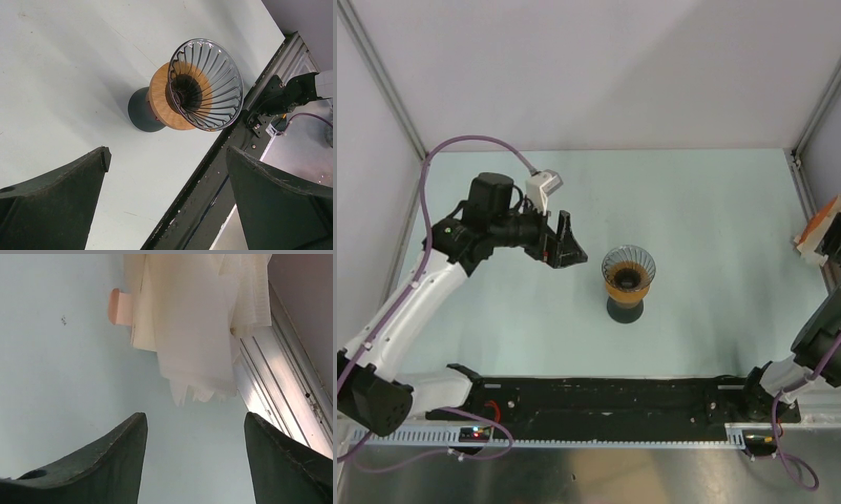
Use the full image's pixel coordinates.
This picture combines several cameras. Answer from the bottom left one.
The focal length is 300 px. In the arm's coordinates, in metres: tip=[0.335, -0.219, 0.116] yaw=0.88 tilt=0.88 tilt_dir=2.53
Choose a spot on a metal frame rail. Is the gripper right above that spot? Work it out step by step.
Metal frame rail: at (287, 395)
Where the gripper would land: (209, 403)
Error right in the image: about 0.072 m
Error up in the image: about 0.005 m
Image right, in the arm's axes = (cos(yaw), sin(yaw)) = (cos(0.88), sin(0.88)) = (0.637, 0.771)
Image up, in the arm's axes = (-sin(yaw), cos(yaw)) = (-0.771, 0.637)
Move = error right * image right + error up * image up = 0.072 * (0.637, 0.771) + 0.005 * (-0.771, 0.637) = (0.042, 0.059) m
New position = tip + move = (0.335, -0.219) + (0.042, 0.059) = (0.377, -0.160) m
Length of the move = sqrt(0.042^2 + 0.059^2) = 0.072 m
Lined up (within 0.02 m)? 0.072 >= 0.02, so no
